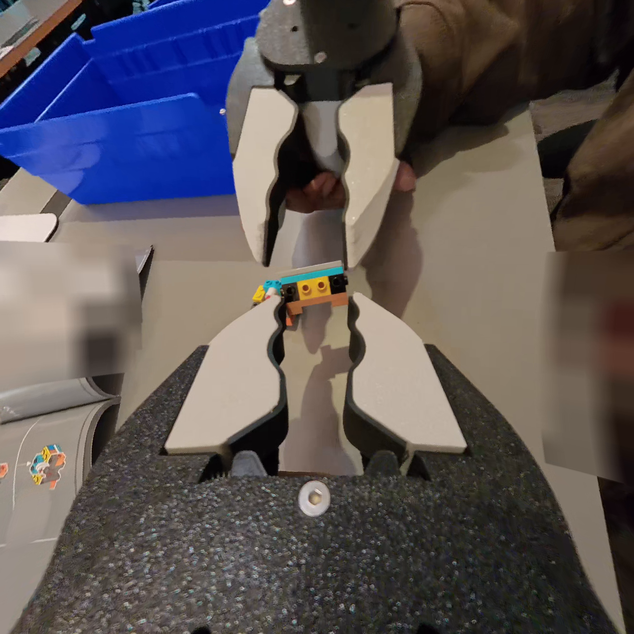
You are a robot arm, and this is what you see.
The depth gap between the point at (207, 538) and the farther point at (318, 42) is 91 mm.
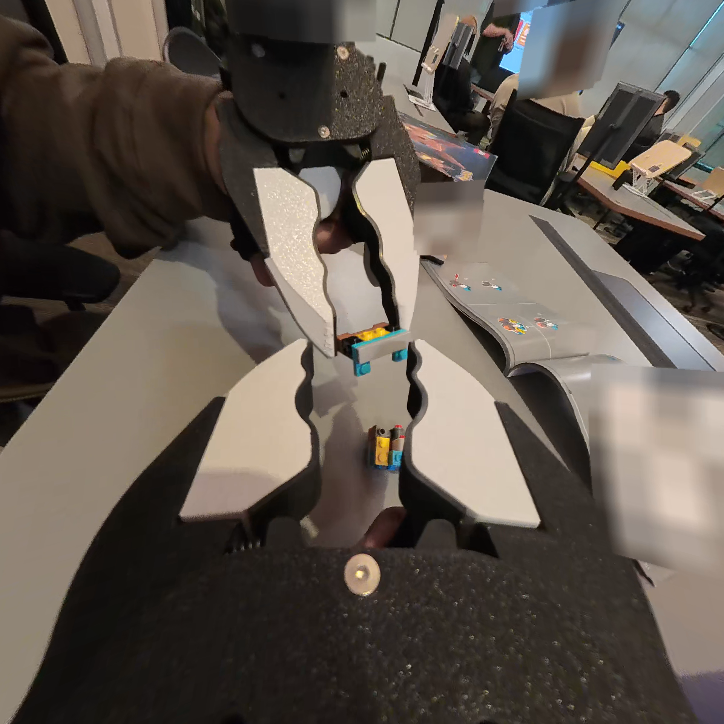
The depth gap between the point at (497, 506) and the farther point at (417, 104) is 1703 mm.
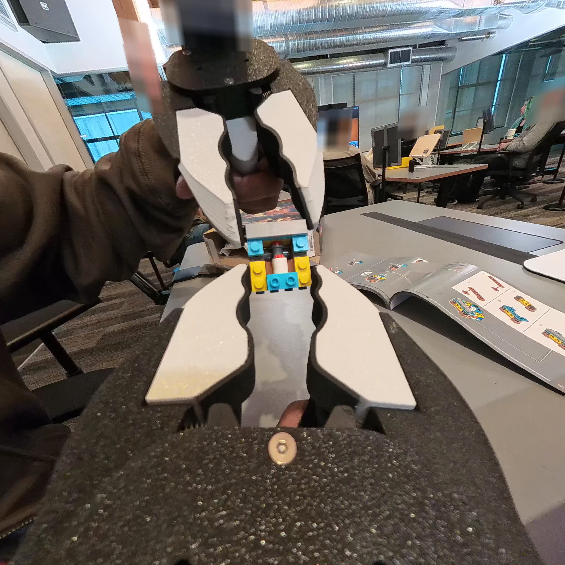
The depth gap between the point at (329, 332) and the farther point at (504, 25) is 4453 mm.
